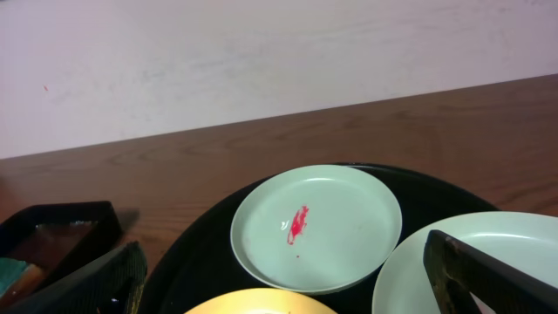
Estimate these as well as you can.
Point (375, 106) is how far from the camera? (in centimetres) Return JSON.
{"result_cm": 56.3}

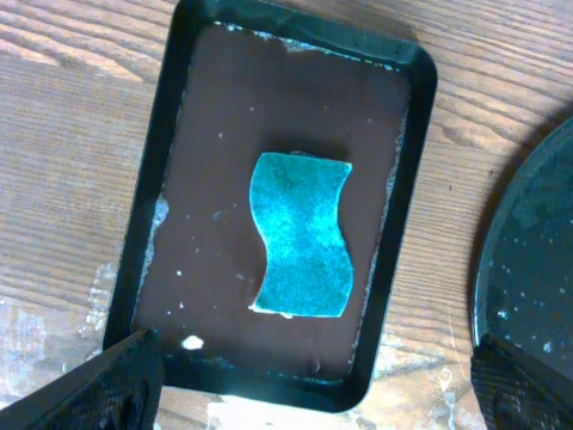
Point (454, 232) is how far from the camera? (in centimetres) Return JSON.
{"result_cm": 31.6}

